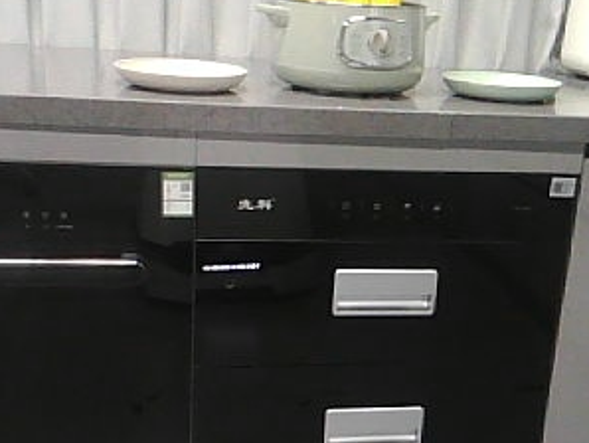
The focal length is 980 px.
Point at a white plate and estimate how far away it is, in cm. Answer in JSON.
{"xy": [196, 76], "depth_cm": 138.3}
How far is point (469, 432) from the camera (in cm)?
162.8
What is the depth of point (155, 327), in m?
1.448
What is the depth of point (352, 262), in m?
1.478
